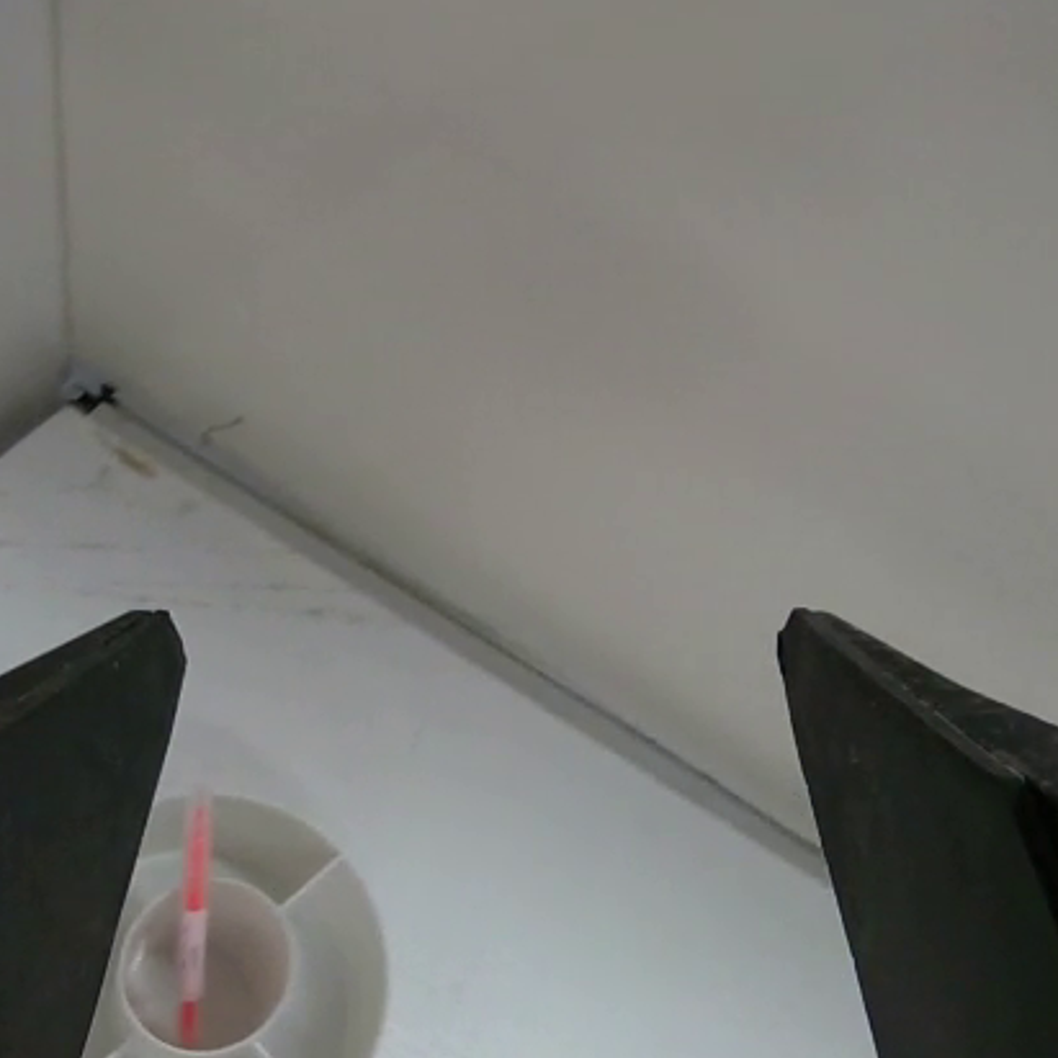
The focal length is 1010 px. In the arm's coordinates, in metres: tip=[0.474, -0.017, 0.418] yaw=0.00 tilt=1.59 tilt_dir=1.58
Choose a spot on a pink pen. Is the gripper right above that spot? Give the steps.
Pink pen: at (199, 814)
Where the gripper would land: (197, 1054)
Offset right in the picture ≈ -0.017 m
Offset up in the picture ≈ 0.079 m
Picture right, in the arm's axes = (cos(yaw), sin(yaw)) = (cos(0.00), sin(0.00)) = (1.000, 0.000)
Picture up, in the arm's axes = (-sin(yaw), cos(yaw)) = (0.000, 1.000)
Move = offset right * picture right + offset up * picture up = -0.017 * (1.000, 0.000) + 0.079 * (0.000, 1.000) = (-0.017, 0.079) m
New position = tip + move = (0.474, -0.017) + (-0.017, 0.079) = (0.457, 0.062) m
Length of the move = sqrt((-0.017)^2 + 0.079^2) = 0.081 m
Lined up (within 0.02 m)? 0.081 >= 0.02, so no
